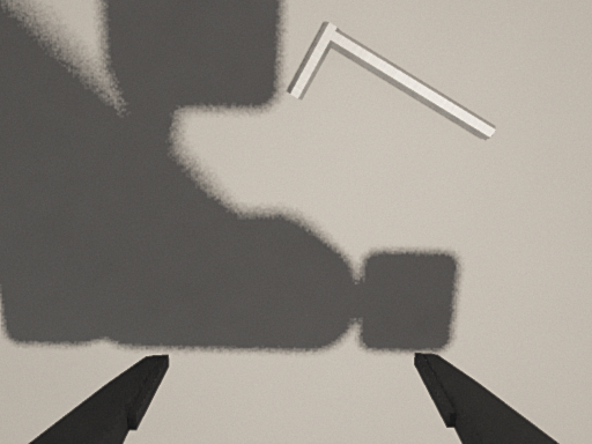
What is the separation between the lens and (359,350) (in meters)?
0.152

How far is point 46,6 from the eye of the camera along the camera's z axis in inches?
5.00

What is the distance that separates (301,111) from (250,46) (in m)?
0.023

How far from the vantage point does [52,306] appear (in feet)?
0.498

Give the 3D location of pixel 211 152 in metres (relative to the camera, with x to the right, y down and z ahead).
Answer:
(-0.026, -0.021, 0.136)

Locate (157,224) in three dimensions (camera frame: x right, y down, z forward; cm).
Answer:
(-4.4, 0.1, 14.3)

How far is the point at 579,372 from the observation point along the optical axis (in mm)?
151

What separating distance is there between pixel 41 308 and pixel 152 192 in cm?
5.8

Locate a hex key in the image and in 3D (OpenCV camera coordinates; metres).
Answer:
(387, 73), at (0.026, -0.041, 0.125)

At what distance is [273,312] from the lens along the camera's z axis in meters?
0.149

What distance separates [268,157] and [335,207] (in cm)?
2.6

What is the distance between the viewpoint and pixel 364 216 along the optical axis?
0.140 m

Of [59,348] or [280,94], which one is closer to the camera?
[280,94]

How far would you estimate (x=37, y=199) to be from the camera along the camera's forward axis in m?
0.142

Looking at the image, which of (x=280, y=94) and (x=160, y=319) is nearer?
(x=280, y=94)

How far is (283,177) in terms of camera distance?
137 mm

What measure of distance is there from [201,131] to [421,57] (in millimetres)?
67
